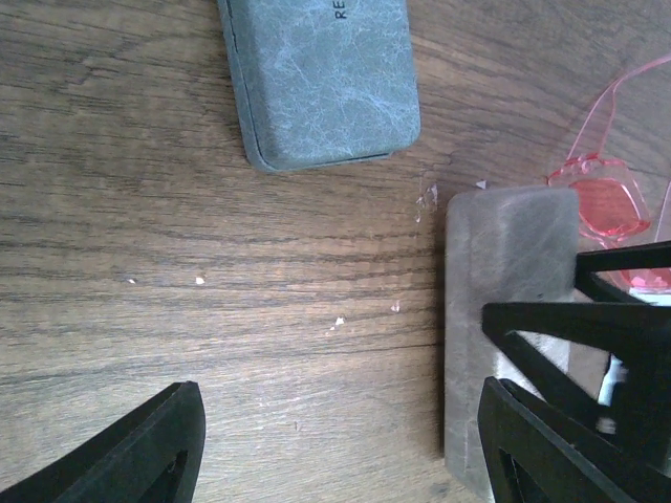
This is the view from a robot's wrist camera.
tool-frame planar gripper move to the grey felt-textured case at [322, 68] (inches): left: 0.3, then up: 2.8
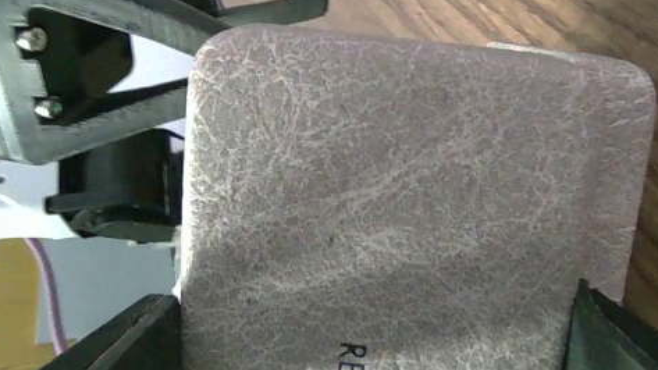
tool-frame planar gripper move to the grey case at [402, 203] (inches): right: 0.2, then up: 1.0
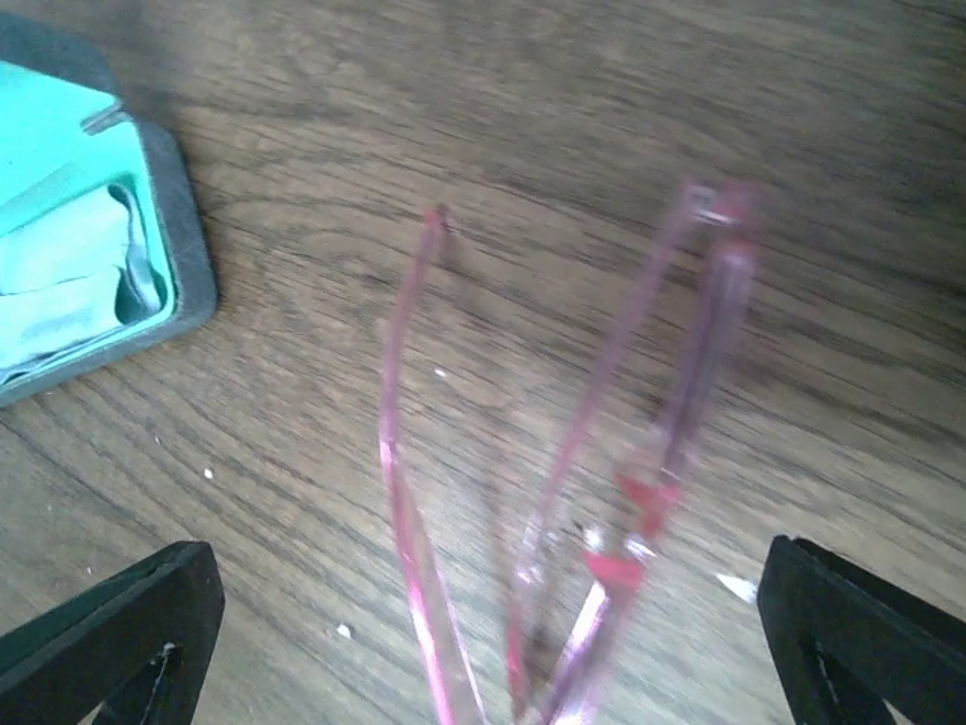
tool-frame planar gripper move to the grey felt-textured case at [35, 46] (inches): left: 4.6, then up: 3.2
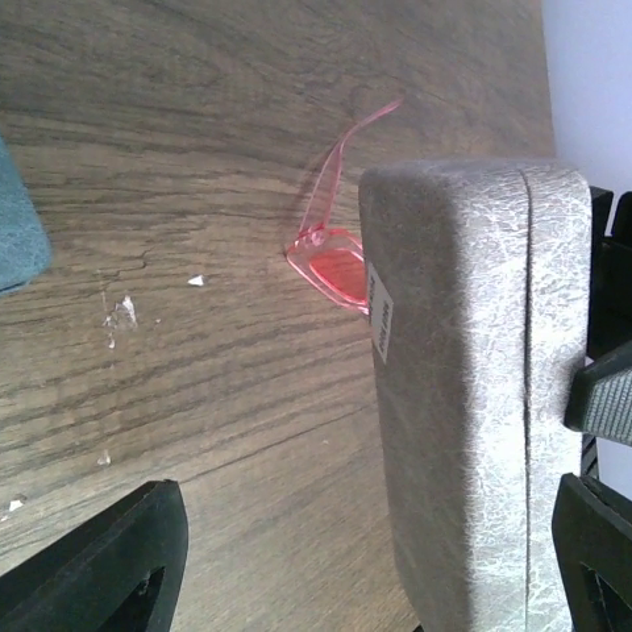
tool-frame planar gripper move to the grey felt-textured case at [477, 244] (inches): right: 0.8, then up: 1.7
